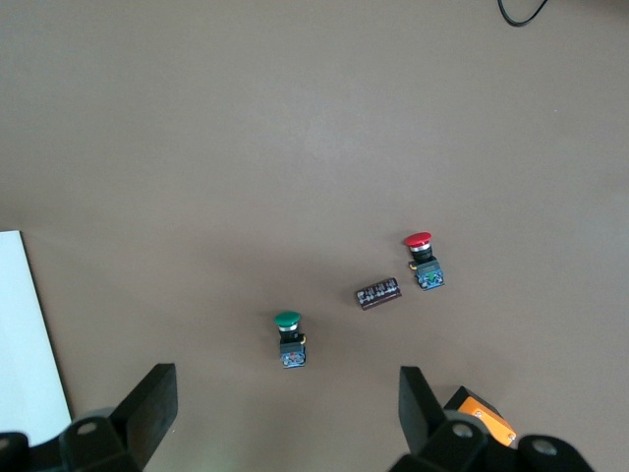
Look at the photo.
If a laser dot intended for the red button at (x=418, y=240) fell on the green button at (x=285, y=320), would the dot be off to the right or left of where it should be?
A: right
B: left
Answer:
B
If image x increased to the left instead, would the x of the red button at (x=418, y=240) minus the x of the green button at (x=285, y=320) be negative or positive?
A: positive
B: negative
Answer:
B
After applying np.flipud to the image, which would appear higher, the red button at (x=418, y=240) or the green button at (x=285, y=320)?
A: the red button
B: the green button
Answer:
B
